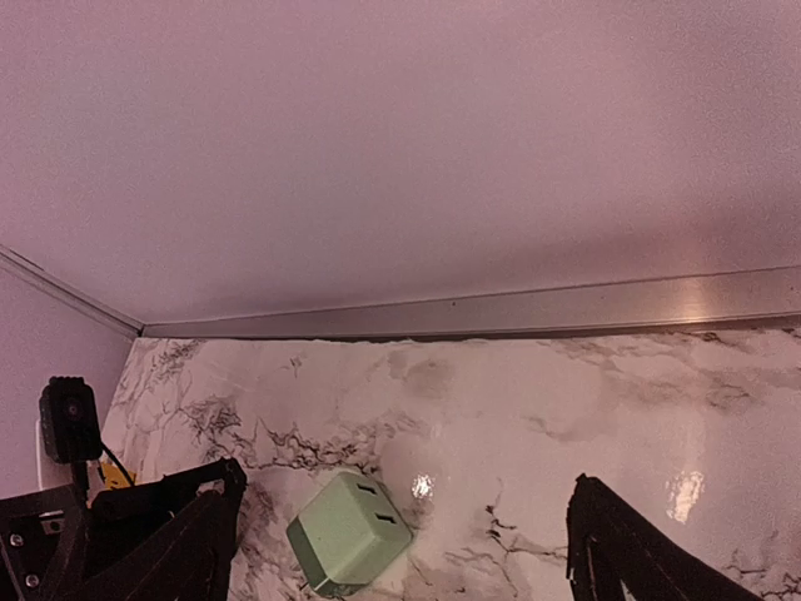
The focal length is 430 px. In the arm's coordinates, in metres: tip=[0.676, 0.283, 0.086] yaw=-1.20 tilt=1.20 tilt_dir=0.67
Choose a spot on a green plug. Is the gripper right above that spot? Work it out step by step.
Green plug: pixel (348, 532)
Going straight down, the gripper lands at: (517, 530)
Gap right in the image: about -0.062 m
Gap up in the image: about 0.004 m
Image right, in the arm's axes = (cos(yaw), sin(yaw)) = (cos(-1.20), sin(-1.20)) = (0.362, -0.932)
Image up, in the arm's axes = (-sin(yaw), cos(yaw)) = (0.932, 0.362)
Move = gap right * image right + gap up * image up = -0.062 * (0.362, -0.932) + 0.004 * (0.932, 0.362) = (-0.019, 0.059) m
Target = tip + move = (0.676, 0.283) + (-0.019, 0.059) = (0.657, 0.342) m
Distance to move = sqrt((-0.019)^2 + 0.059^2) = 0.062 m
Lined up (within 0.02 m)? 0.062 >= 0.02, so no
